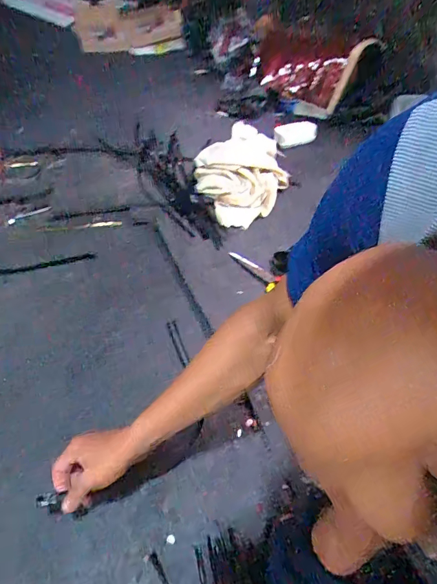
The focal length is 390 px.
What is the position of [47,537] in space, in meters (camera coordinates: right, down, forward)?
(-0.228, 0.326, 0.522)

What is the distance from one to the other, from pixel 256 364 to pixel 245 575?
28.2cm

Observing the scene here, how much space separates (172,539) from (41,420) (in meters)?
0.35

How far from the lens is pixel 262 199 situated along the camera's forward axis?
1.02 metres

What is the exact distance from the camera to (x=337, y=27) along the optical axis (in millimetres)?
1223

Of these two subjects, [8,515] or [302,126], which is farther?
[302,126]

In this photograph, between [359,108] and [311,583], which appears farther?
[359,108]

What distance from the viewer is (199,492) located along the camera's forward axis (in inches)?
22.50

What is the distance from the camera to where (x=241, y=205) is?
39.49 inches

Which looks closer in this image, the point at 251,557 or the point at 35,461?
the point at 251,557

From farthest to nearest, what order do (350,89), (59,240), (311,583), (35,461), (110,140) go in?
(350,89) → (110,140) → (59,240) → (35,461) → (311,583)

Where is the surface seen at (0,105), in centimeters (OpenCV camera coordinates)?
(-37.4, -32.0, 67.1)

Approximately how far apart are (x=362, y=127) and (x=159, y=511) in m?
1.18

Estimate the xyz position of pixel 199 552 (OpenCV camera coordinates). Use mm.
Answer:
(-25, 347, 522)

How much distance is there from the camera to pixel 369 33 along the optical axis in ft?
3.79

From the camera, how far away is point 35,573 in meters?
0.50

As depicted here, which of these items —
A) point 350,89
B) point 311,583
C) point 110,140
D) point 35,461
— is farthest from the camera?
point 350,89

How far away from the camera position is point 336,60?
1.21 metres

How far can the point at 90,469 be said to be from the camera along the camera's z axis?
481 millimetres

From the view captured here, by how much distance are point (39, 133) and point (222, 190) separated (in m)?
0.43

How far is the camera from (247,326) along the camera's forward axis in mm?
461

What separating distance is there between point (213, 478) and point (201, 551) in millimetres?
94

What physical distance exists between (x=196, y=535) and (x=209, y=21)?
1471mm
